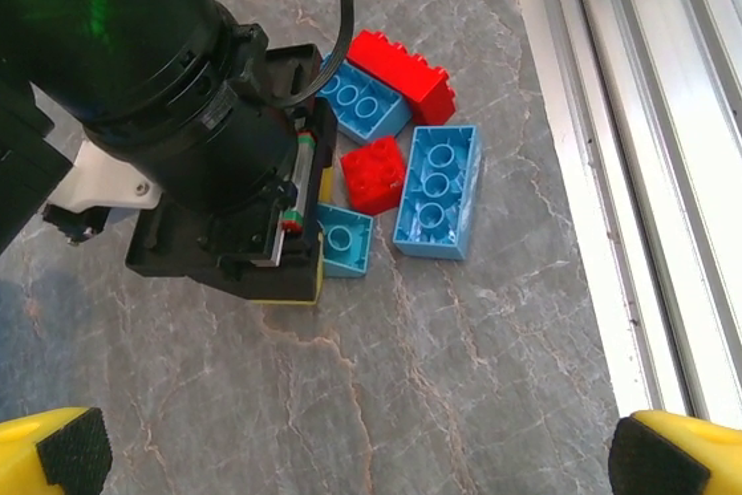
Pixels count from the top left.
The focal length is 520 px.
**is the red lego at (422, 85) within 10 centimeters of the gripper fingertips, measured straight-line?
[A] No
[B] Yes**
A

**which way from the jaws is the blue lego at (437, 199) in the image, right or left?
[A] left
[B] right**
B

